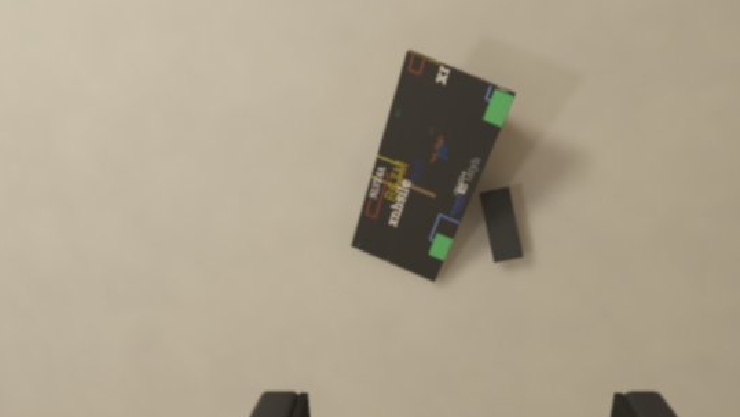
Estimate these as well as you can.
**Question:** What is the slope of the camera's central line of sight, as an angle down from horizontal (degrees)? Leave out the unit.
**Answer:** 75

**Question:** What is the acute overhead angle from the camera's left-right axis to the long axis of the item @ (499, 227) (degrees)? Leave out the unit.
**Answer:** 76

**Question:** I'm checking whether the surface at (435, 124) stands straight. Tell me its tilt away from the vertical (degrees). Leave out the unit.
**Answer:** 69

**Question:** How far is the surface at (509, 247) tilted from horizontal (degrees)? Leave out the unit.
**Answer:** 0

